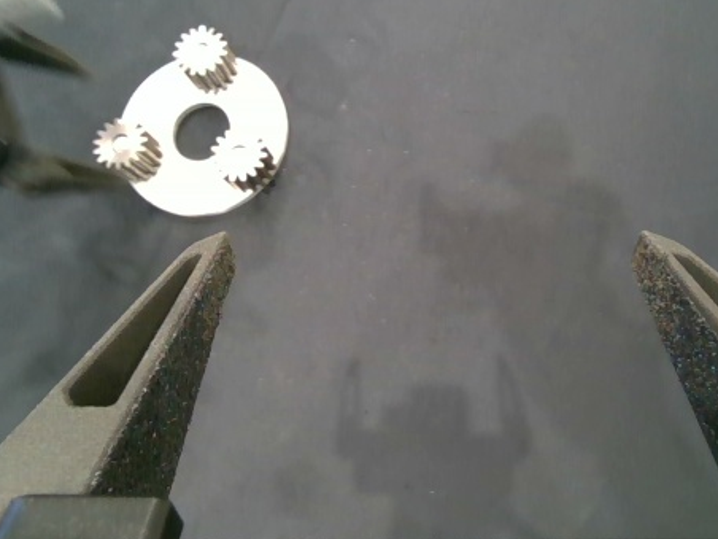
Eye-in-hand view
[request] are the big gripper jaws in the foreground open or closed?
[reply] they're wide open.
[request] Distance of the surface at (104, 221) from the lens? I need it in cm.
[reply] About 42.2cm
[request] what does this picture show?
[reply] a wrist camera view of a pale ring-shaped disc holding three small gears on a dark surface, with gripper fingers around the edges.
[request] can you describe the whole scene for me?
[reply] a dark grey surface takes up most of the view, with a pale disc carrying three small gears towards the top left. two textured gripper fingers reach in from the lower left and the right, and a blurry dark gripper pokes in from the left edge near the disc. soft shadows fall across the otherwise bare surface.
